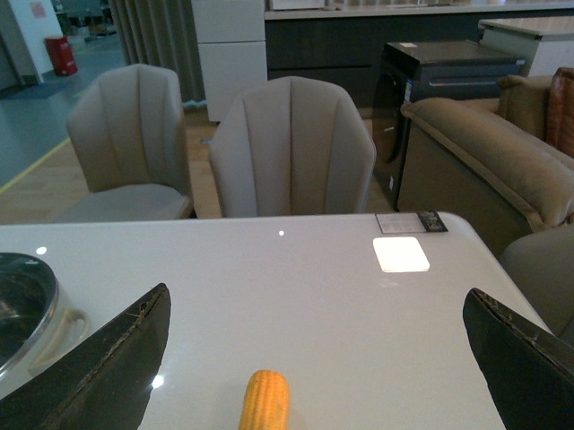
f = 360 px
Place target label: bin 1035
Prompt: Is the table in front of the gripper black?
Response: No, the tabletop is white.

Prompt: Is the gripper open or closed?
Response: It is open

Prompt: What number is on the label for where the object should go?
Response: 1035

Prompt: Would you say the point at column 348, row 315 sits under 28 centimetres away from the camera? Write 1 for yes and 0 for no.
Response: 0

Prompt: What's the z-distance of the point at column 519, row 348 from the camera? A rough figure will do. Write numbers in words.
Response: eight centimetres

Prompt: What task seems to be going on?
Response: Picking up the orange, corn-like object

Prompt: Give me the range from the camera to the point at column 350, row 380. A rough figure will do. Write numbers in words.
Response: forty-five centimetres

Prompt: Seen from the camera, which is farther off, the point at column 550, row 416 or the corn at column 266, row 401?
Response: the corn at column 266, row 401

